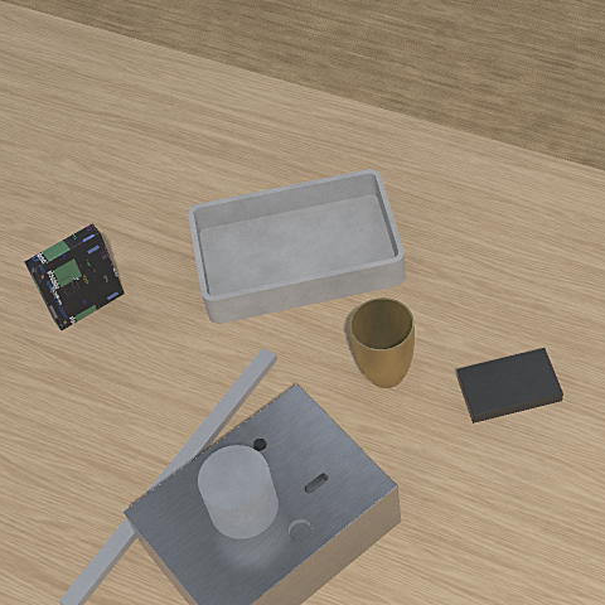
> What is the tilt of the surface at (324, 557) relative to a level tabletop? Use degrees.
90
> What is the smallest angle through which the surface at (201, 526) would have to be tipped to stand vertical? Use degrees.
90
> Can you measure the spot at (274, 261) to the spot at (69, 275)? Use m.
0.192
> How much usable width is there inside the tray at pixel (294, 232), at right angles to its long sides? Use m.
0.110
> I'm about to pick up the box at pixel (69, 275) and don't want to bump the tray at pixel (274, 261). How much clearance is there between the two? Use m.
0.075
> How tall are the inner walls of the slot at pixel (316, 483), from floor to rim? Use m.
0.012
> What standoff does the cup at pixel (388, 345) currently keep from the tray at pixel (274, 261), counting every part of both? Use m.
0.066
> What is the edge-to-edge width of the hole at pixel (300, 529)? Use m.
0.018
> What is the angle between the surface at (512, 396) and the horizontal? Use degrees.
0
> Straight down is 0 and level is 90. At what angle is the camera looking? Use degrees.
37
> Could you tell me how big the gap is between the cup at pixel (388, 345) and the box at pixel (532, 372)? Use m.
0.041
